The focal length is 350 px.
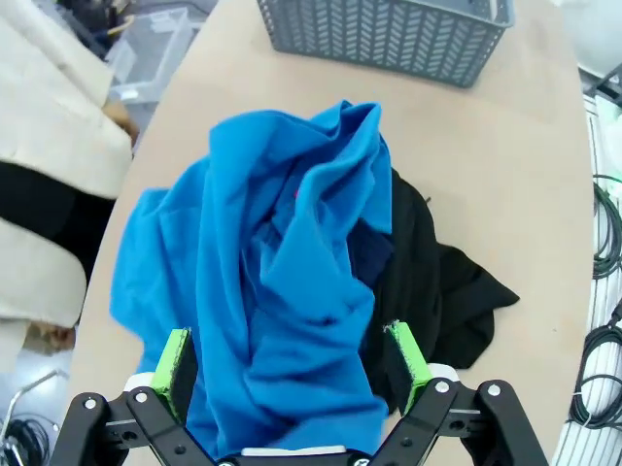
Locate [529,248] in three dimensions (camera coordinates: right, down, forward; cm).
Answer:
(24.8, 1.6, 34.7)

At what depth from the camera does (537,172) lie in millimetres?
368

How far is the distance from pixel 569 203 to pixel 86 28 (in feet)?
7.117

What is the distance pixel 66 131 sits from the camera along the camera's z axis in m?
0.386

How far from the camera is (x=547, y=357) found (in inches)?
12.39

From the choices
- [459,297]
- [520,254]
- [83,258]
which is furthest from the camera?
[83,258]

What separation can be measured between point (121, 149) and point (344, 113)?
0.402 metres

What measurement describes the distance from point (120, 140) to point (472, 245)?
53.1 cm

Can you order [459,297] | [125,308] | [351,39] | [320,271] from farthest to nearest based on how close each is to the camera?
[351,39] → [459,297] → [125,308] → [320,271]

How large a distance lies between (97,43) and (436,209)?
2.061m

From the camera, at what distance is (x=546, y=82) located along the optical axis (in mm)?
400

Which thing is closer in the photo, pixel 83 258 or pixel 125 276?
pixel 125 276

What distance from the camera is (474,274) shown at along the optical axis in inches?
12.78

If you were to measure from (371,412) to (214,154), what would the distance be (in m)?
0.178

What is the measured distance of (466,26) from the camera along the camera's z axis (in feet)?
0.975

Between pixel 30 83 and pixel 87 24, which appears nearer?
pixel 30 83

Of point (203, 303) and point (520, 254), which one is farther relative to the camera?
point (520, 254)

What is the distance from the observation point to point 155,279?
219 millimetres

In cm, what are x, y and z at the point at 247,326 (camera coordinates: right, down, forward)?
(-3.7, 5.5, 20.3)

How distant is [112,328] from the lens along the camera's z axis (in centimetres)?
35.5

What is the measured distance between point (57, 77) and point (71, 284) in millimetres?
304

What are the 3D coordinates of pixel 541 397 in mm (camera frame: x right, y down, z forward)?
(259, 183, 304)

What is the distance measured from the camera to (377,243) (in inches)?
10.51
